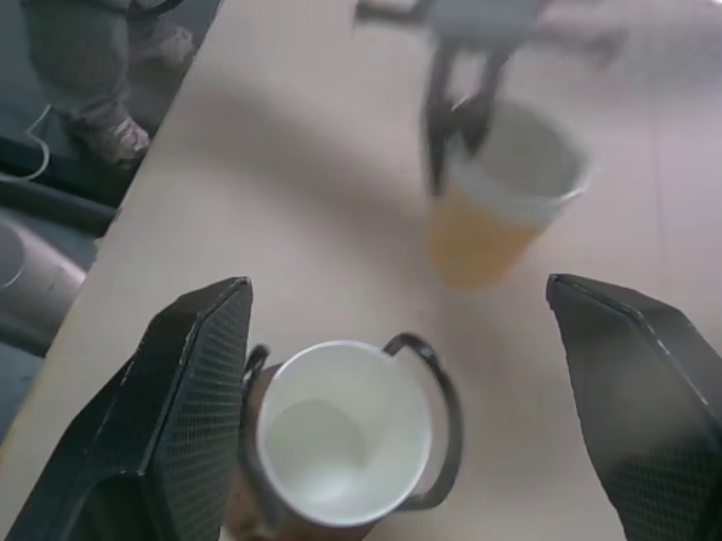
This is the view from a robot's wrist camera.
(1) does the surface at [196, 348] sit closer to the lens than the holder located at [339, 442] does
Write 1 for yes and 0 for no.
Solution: 1
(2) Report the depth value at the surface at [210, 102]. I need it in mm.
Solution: 394
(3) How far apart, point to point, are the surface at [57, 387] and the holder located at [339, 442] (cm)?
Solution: 15.5
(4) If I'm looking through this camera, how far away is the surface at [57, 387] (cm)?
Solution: 30.0
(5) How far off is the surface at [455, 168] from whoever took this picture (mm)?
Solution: 269
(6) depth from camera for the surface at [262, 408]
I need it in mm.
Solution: 222
